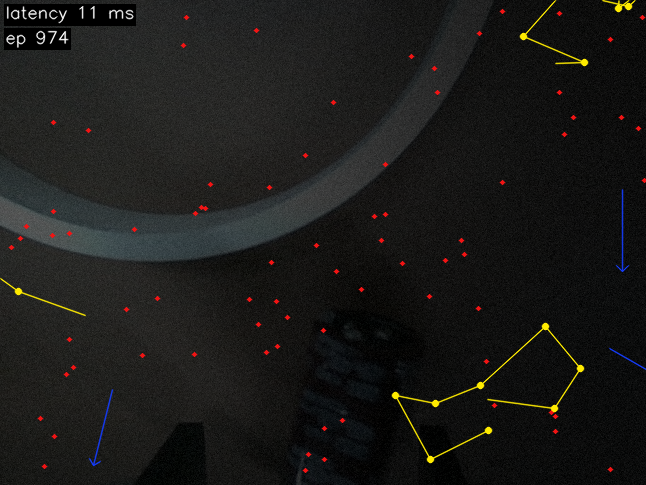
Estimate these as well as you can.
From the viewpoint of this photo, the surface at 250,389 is 16 centimetres away.
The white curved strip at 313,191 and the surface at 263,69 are 4 centimetres apart.
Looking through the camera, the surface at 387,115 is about 14 centimetres away.
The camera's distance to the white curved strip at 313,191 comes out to 13 centimetres.
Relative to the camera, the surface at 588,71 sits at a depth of 14 centimetres.
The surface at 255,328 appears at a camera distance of 16 centimetres.
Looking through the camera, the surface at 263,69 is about 14 centimetres away.
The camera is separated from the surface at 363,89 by 14 centimetres.
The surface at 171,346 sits 16 centimetres from the camera.
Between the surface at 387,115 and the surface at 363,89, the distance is 1 centimetre.
